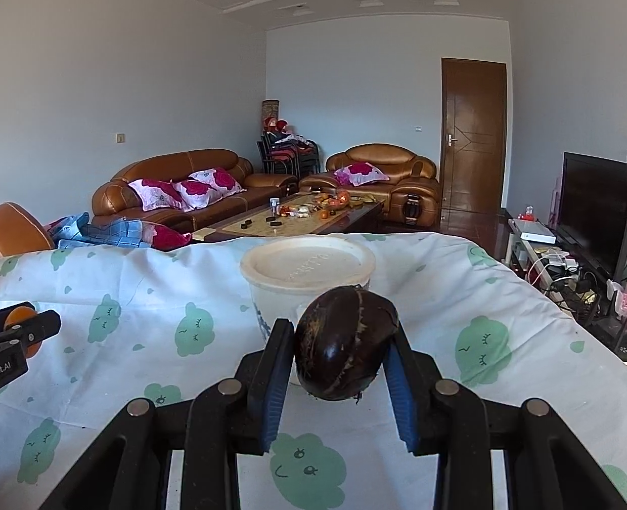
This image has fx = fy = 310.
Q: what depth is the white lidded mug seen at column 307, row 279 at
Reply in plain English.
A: Its depth is about 0.7 feet.
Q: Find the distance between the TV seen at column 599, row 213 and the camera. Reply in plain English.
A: I'd say 3.0 feet.
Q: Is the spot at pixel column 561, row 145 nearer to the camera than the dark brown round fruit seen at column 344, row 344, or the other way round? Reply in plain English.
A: It looks like the dark brown round fruit seen at column 344, row 344 is nearer.
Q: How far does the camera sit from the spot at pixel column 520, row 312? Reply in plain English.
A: 0.7 feet or so.
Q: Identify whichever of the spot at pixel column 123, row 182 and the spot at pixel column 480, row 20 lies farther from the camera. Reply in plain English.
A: The spot at pixel column 480, row 20 is the more distant one.
